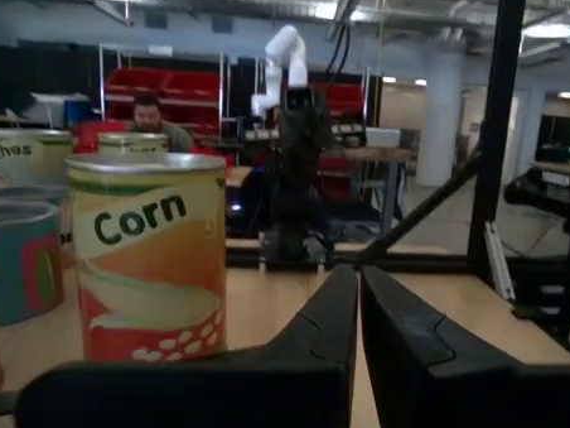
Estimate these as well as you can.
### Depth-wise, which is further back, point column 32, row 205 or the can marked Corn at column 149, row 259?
point column 32, row 205

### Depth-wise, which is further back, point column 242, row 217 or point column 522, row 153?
point column 522, row 153

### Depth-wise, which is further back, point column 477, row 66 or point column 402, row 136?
point column 477, row 66

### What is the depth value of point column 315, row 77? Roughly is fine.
4.5 meters

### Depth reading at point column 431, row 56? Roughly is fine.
4.6 meters

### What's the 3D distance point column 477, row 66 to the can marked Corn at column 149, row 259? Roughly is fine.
5.3 meters

